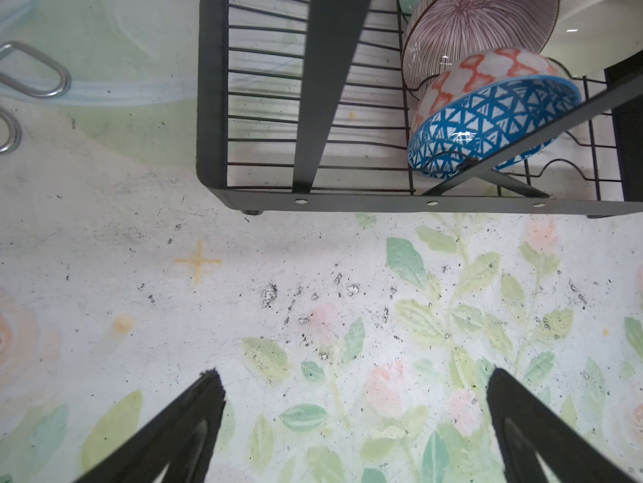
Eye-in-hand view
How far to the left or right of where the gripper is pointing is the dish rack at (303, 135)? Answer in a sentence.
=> The lateral offset of the dish rack from the gripper fingertips is 20 mm left.
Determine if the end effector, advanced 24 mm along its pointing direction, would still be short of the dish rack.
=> Yes.
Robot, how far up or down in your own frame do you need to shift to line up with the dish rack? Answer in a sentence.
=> The up/down move of the end effector in its own frame that lines it up with the dish rack is 72 mm up.
